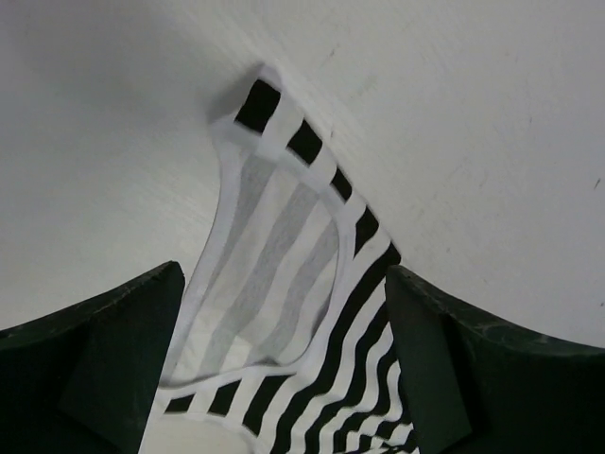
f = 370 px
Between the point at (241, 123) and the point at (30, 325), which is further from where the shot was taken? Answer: My answer is the point at (241, 123).
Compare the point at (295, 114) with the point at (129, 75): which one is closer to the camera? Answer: Should be the point at (129, 75).
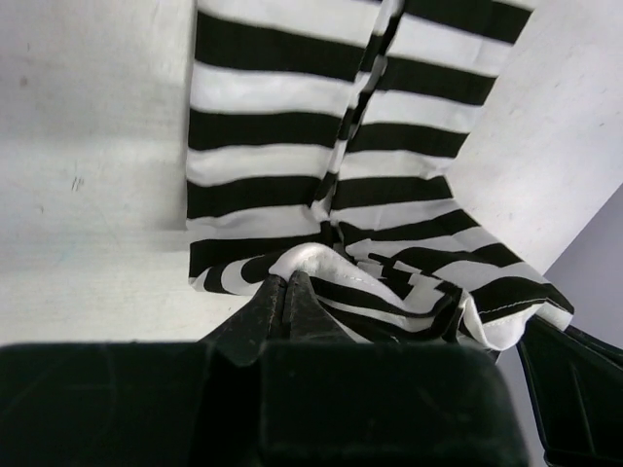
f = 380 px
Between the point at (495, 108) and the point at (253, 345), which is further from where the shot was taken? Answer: My answer is the point at (495, 108).
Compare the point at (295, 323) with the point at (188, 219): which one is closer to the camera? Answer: Should be the point at (295, 323).
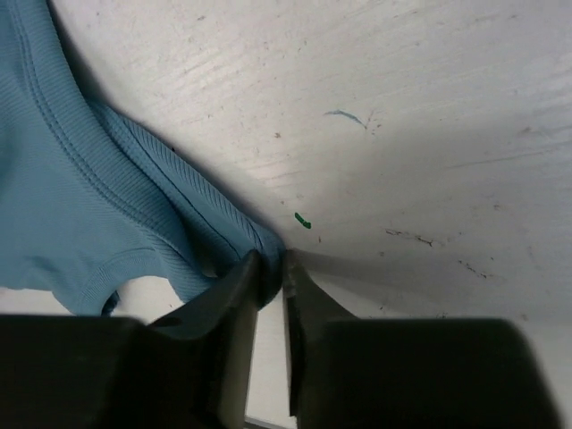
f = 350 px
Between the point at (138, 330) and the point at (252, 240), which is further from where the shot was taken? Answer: My answer is the point at (252, 240).
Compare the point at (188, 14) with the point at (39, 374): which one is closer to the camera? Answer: Should be the point at (39, 374).
